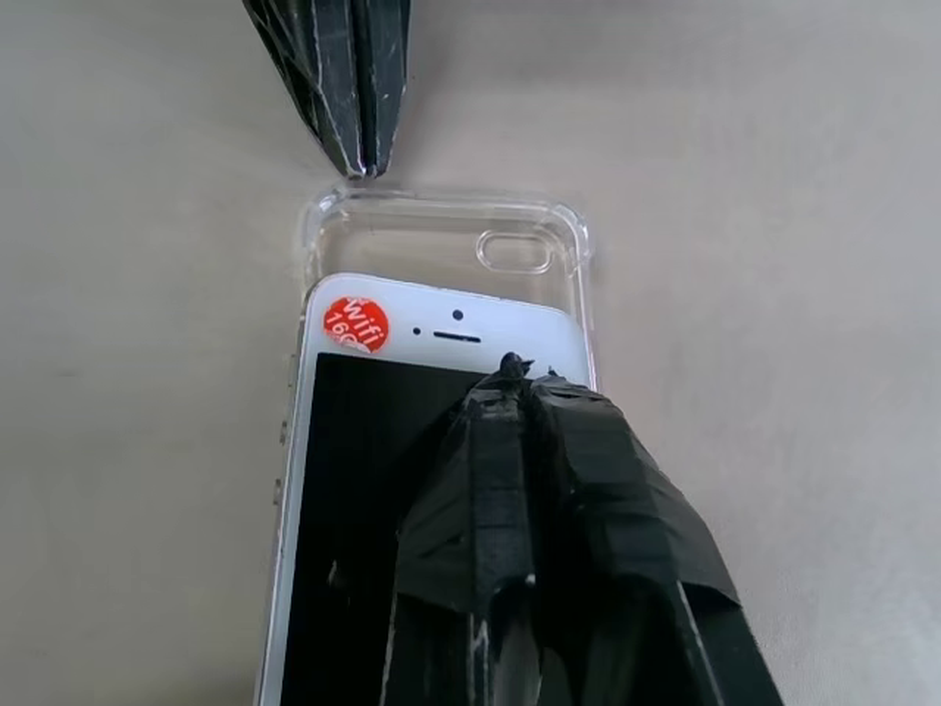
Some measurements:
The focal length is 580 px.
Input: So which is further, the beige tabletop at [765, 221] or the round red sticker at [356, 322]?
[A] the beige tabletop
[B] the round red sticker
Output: A
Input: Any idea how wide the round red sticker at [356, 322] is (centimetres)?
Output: 1.1 cm
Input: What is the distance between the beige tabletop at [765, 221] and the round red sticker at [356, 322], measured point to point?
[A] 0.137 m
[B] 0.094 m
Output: B
